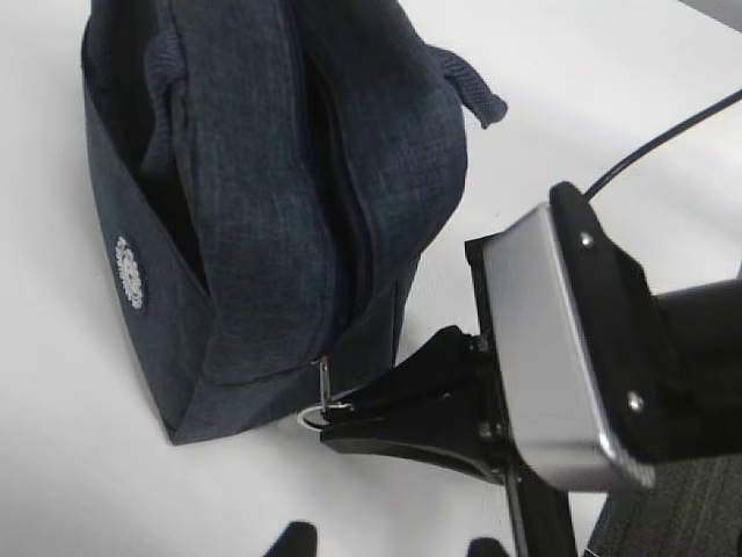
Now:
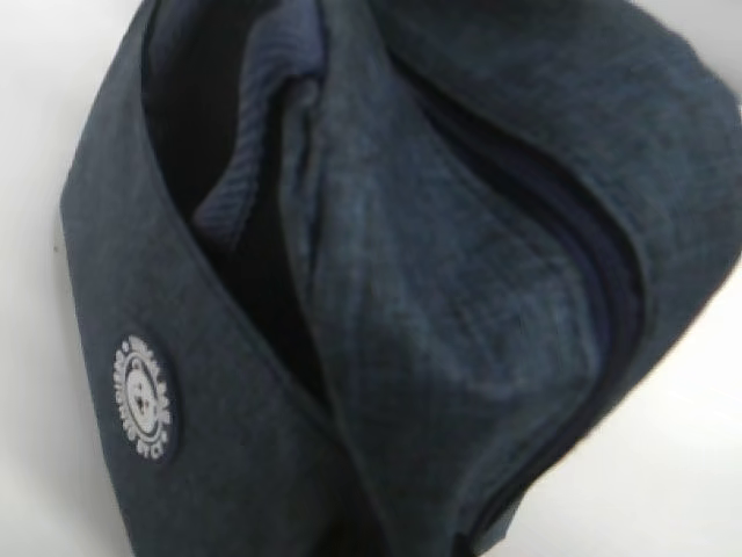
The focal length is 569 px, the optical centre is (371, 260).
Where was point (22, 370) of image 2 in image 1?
[93, 255]
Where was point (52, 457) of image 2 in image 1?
[113, 308]
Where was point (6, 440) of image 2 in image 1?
[84, 297]
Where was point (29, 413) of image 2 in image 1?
[98, 281]
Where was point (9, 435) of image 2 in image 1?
[87, 294]
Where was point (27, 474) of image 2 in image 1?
[98, 317]
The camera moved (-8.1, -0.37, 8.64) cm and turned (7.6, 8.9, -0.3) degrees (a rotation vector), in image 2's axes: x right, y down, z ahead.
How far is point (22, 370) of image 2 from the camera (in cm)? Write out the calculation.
In image 1: (93, 255)
Lens distortion: small
Without the rotation = (93, 255) rotated by (-7.6, -8.9, 0.3) degrees = (-30, 332)
Shift in x = -30 - 22 = -52 px
Pixels from centre = -30 - 371 = -401 px
Depth = (focal length * move right - pixels from centre * move ahead) / shift = (569 * (-8.1) - (-401) * 8.64) / (-52) = (-4608.9 - (-3464.64)) / (-52) = -1144.26 / (-52) = 22.0 cm
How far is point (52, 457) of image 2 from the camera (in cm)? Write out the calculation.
In image 1: (113, 308)
Lens distortion: small
Without the rotation = (113, 308) rotated by (-7.6, -8.9, 0.3) degrees = (-10, 392)
Shift in y = 392 - 457 = -65 px
Pixels from centre = 392 - 260 = 132 px
Depth = (focal length * move down - pixels from centre * move ahead) / shift = (569 * (-0.37) - 132 * 8.64) / (-65) = (-210.53 - 1140.48) / (-65) = -1351.01 / (-65) = 20.8 cm
